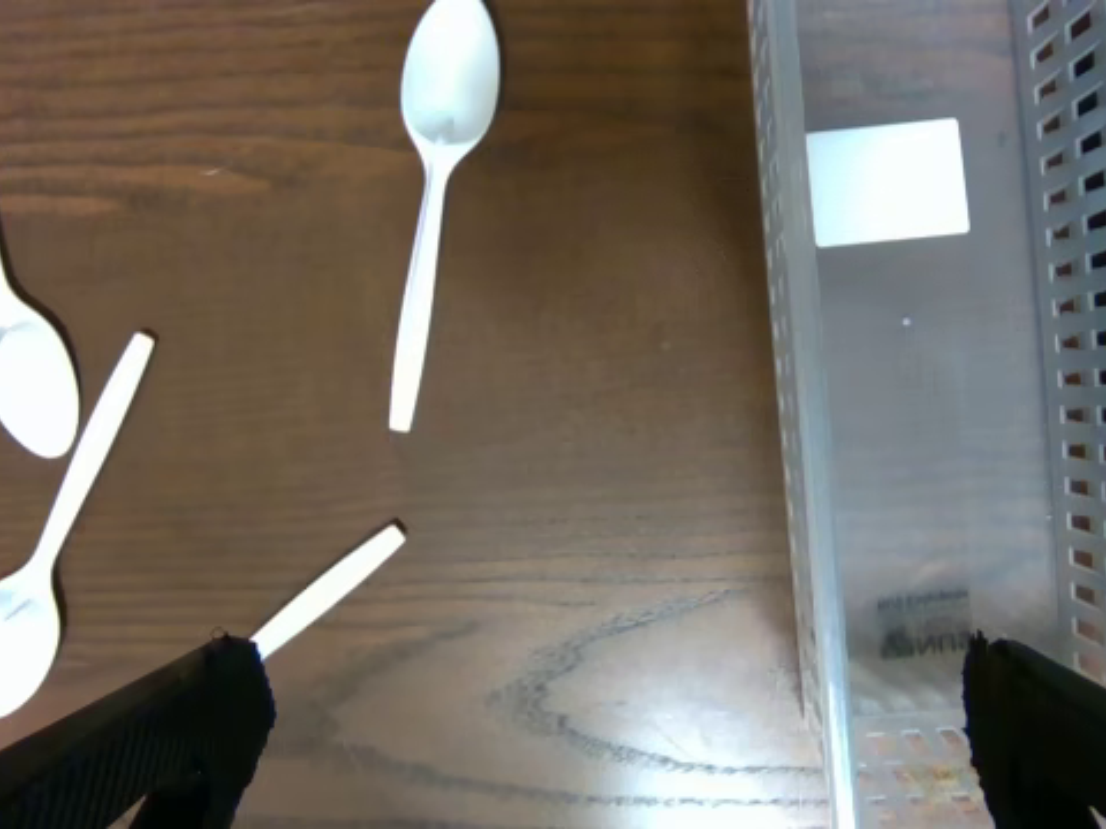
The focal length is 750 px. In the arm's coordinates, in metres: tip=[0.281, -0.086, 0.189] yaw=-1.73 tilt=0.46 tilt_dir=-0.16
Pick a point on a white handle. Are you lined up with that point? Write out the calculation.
White handle: pixel (367, 556)
Spot straight below the gripper: (602, 506)
Gap right in the image: about -0.093 m
Gap up in the image: about -0.022 m
Image right, in the arm's axes = (cos(yaw), sin(yaw)) = (cos(-1.73), sin(-1.73)) = (-0.159, -0.987)
Image up, in the arm's axes = (-sin(yaw), cos(yaw)) = (0.987, -0.159)
Move = gap right * image right + gap up * image up = -0.093 * (-0.159, -0.987) + (-0.022) * (0.987, -0.159) = (-0.007, 0.095) m
Goal = tip + move = (0.281, -0.086) + (-0.007, 0.095) = (0.274, 0.009) m
Length of the move = sqrt((-0.007)^2 + 0.095^2) = 0.095 m
Lined up (within 0.02 m)? 0.095 >= 0.02, so no
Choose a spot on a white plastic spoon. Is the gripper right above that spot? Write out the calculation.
White plastic spoon: pixel (10, 643)
Spot straight below the gripper: (602, 506)
Gap right in the image: about -0.238 m
Gap up in the image: about -0.059 m
Image right, in the arm's axes = (cos(yaw), sin(yaw)) = (cos(-1.73), sin(-1.73)) = (-0.159, -0.987)
Image up, in the arm's axes = (-sin(yaw), cos(yaw)) = (0.987, -0.159)
Move = gap right * image right + gap up * image up = -0.238 * (-0.159, -0.987) + (-0.059) * (0.987, -0.159) = (-0.020, 0.244) m
Goal = tip + move = (0.281, -0.086) + (-0.020, 0.244) = (0.261, 0.158) m
Length of the move = sqrt((-0.020)^2 + 0.244^2) = 0.245 m
Lined up (within 0.02 m)? 0.245 >= 0.02, so no
